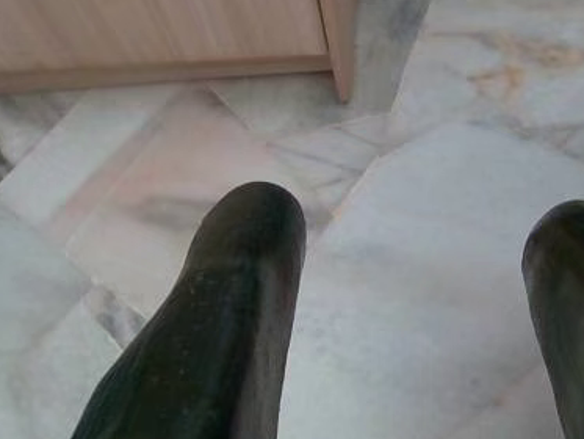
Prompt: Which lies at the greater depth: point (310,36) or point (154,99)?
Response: Point (154,99)

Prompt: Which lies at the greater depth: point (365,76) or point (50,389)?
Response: Point (365,76)

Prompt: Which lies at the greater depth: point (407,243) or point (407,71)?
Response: Point (407,71)

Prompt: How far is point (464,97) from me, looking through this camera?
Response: About 0.835 metres

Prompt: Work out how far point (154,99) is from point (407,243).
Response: About 0.439 metres

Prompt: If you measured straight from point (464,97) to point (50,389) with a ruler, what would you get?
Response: About 0.614 metres

